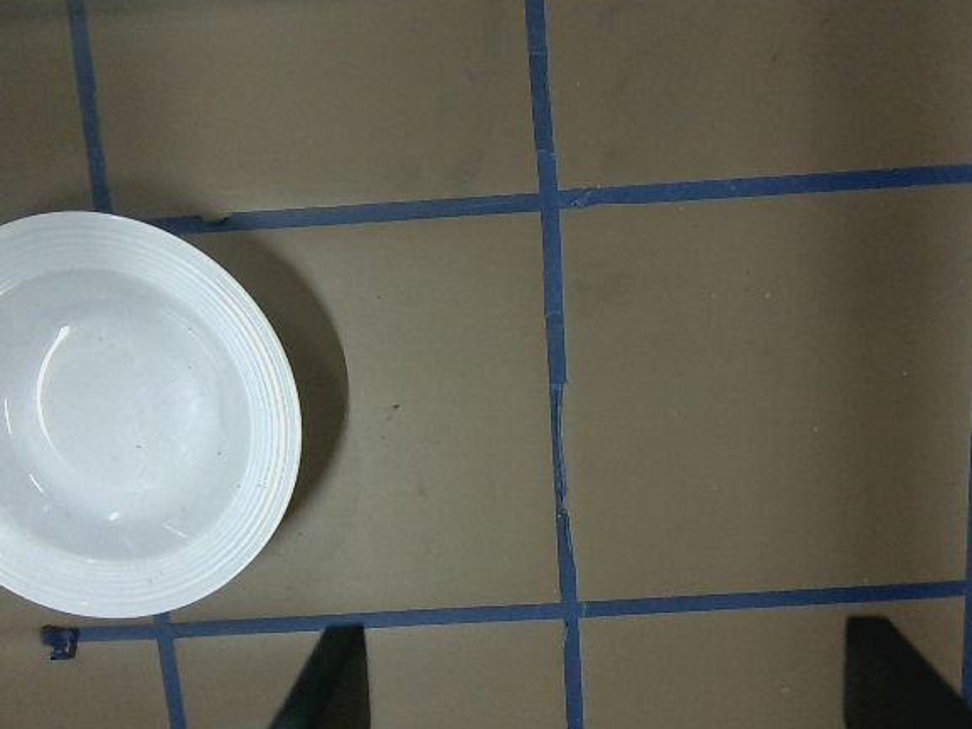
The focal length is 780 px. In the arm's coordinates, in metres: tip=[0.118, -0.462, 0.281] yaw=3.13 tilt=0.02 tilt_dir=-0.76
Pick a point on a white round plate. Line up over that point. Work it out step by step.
White round plate: pixel (152, 404)
Going straight down, the gripper lands at: (572, 406)
Offset right in the picture ≈ -0.238 m
Offset up in the picture ≈ 0.008 m
Picture right, in the arm's axes = (cos(yaw), sin(yaw)) = (cos(3.13), sin(3.13)) = (-1.000, 0.012)
Picture up, in the arm's axes = (-sin(yaw), cos(yaw)) = (-0.012, -1.000)
Move = offset right × picture right + offset up × picture up = -0.238 × (-1.000, 0.012) + 0.008 × (-0.012, -1.000) = (0.238, -0.011) m
New position = tip + move = (0.118, -0.462) + (0.238, -0.011) = (0.356, -0.473) m
Length of the move = √(0.238² + (-0.011)²) = 0.238 m
Lined up to begin with (within 0.02 m)? 0.238 ≥ 0.02, so no
